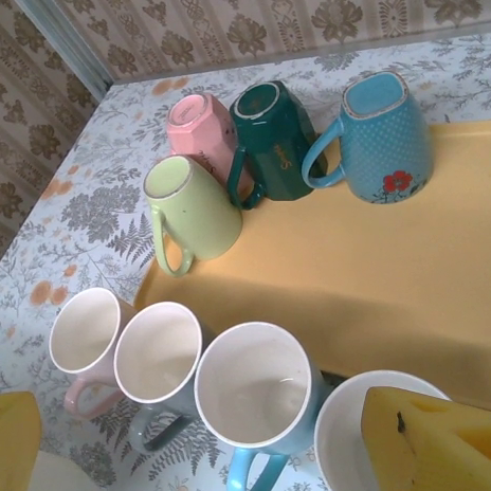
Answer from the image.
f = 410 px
Query: What's the lateral misalignment of the matte orange tray at x=447, y=273 relative to the jaws, in centimetres? Return JSON. Count right as positive.
Result: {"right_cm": 21.3}
Query: How much reach is still needed along the approach axis to get level with the matte orange tray at x=447, y=273, in centimetres? Return JSON.
Result: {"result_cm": 23.4}
